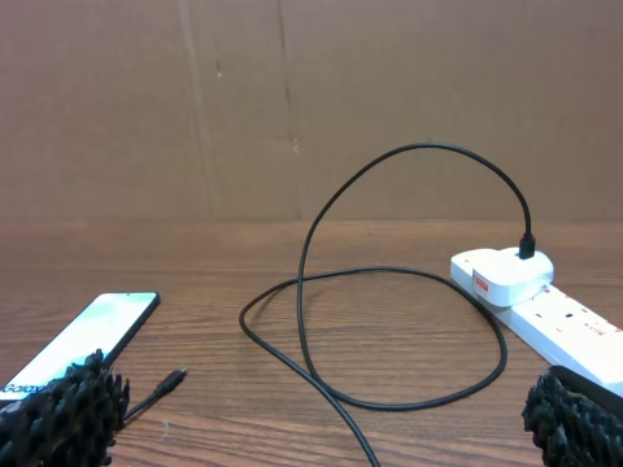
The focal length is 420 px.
Measured from the camera, the brown cardboard wall located at [340, 105] is 0.583 meters away.
The scene depth at the spot at [126, 251] is 0.626 meters.
Relative to the camera, the spot at [243, 33] sits at a depth of 0.572 meters.
The photo places the spot at [541, 209] at a depth of 0.580 meters.
The spot at [319, 55] sits deeper in the scene than the spot at [126, 428], by 0.233 meters.
